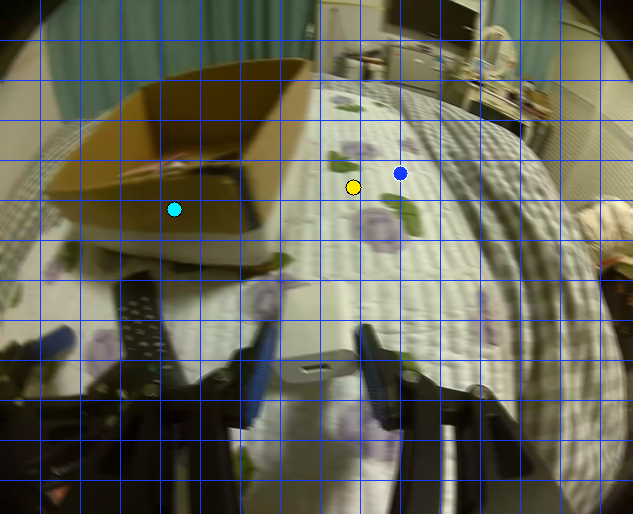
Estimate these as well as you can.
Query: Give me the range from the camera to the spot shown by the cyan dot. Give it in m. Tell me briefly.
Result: Somewhere near 0.121 m.
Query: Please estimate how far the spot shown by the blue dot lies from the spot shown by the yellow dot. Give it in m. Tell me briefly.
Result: Roughly 0.060 m.
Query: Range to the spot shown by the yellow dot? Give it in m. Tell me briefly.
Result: Depth: 0.222 m.
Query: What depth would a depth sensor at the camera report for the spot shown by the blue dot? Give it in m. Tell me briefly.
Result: Somewhere near 0.234 m.
